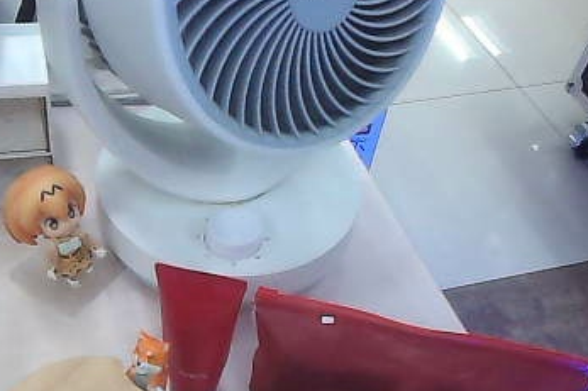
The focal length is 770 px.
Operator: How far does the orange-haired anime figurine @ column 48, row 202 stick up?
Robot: 9.8 cm.
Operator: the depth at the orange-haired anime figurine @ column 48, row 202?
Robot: 50.3 cm.
